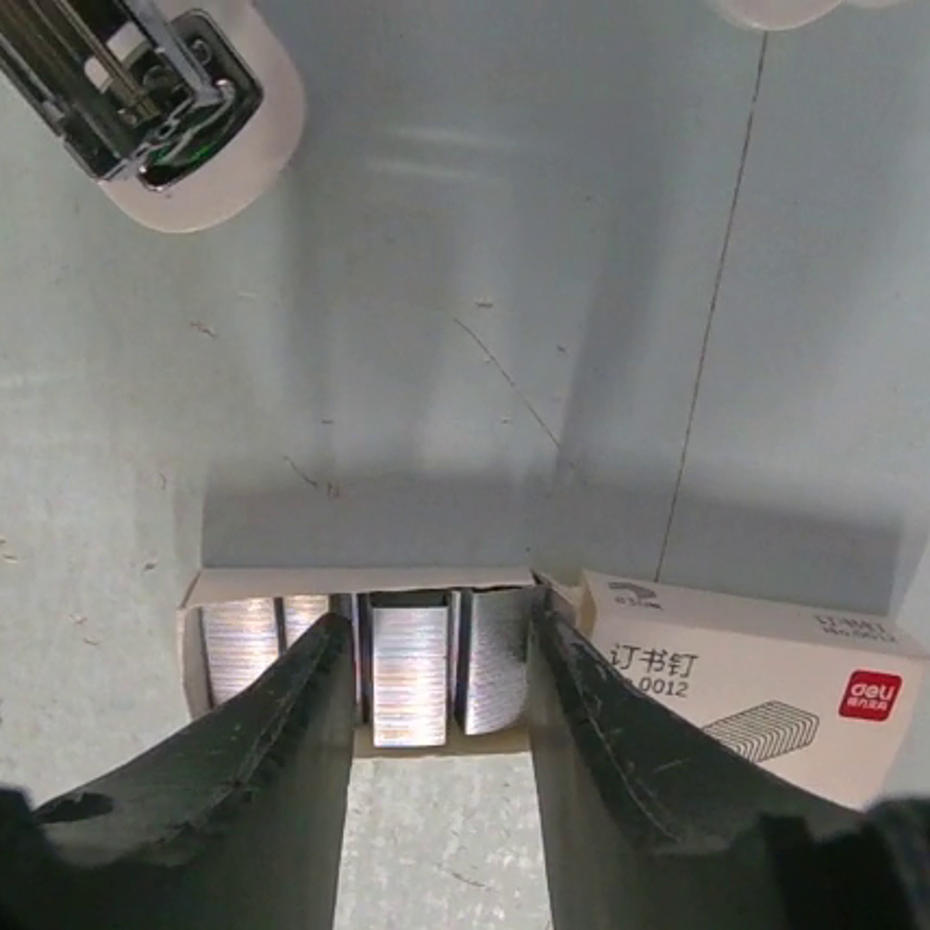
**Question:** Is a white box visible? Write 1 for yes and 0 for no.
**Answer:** 1

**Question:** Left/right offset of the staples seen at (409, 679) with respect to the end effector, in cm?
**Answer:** left by 0.5

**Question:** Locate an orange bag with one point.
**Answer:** Can't see any orange bag

